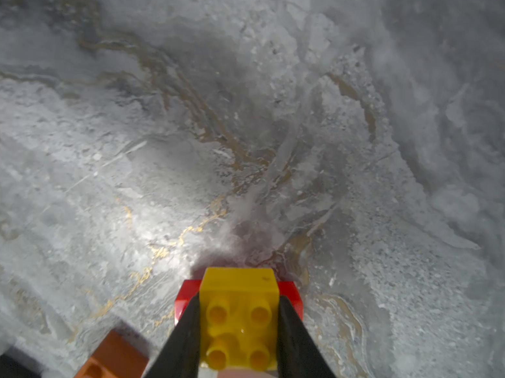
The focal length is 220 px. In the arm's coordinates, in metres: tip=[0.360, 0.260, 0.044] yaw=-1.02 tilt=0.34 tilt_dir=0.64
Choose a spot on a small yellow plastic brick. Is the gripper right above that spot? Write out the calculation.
Small yellow plastic brick: pixel (238, 292)
Where the gripper would land: (242, 309)
Error right in the picture: about -0.001 m
Error up in the picture: about 0.014 m
Picture right, in the arm's axes = (cos(yaw), sin(yaw)) = (cos(-1.02), sin(-1.02)) = (0.523, -0.852)
Picture up, in the arm's axes = (-sin(yaw), cos(yaw)) = (0.852, 0.523)
Move = error right * picture right + error up * picture up = -0.001 * (0.523, -0.852) + 0.014 * (0.852, 0.523) = (0.011, 0.008) m
Goal = tip + move = (0.360, 0.260) + (0.011, 0.008) = (0.371, 0.268) m
Distance to move = sqrt(0.011^2 + 0.008^2) = 0.014 m
Lined up (within 0.02 m)? 0.014 < 0.02, so yes
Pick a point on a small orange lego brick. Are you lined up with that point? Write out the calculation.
Small orange lego brick: pixel (115, 364)
Where the gripper would land: (242, 309)
Error right in the picture: about -0.076 m
Error up in the picture: about -0.051 m
Picture right, in the arm's axes = (cos(yaw), sin(yaw)) = (cos(-1.02), sin(-1.02)) = (0.523, -0.852)
Picture up, in the arm's axes = (-sin(yaw), cos(yaw)) = (0.852, 0.523)
Move = error right * picture right + error up * picture up = -0.076 * (0.523, -0.852) + (-0.051) * (0.852, 0.523) = (-0.083, 0.038) m
Goal = tip + move = (0.360, 0.260) + (-0.083, 0.038) = (0.277, 0.298) m
Distance to move = sqrt((-0.083)^2 + 0.038^2) = 0.091 m
Lined up (within 0.02 m)? 0.091 >= 0.02, so no
